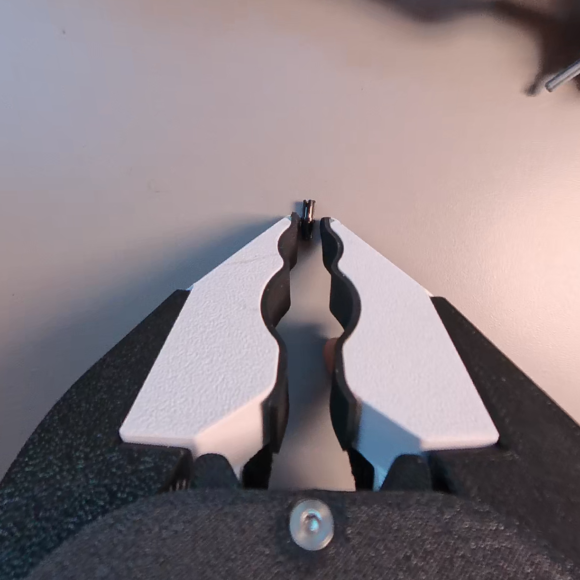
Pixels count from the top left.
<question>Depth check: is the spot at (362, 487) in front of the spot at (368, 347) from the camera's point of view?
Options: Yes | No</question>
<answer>No</answer>
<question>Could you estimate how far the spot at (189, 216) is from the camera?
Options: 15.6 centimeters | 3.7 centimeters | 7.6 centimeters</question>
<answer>15.6 centimeters</answer>
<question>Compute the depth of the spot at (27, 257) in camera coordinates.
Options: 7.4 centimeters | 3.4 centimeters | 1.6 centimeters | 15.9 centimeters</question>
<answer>15.9 centimeters</answer>
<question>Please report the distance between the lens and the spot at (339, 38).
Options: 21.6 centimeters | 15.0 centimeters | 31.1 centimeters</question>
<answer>15.0 centimeters</answer>
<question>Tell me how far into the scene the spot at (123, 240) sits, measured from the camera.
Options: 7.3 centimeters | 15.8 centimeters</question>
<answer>15.8 centimeters</answer>
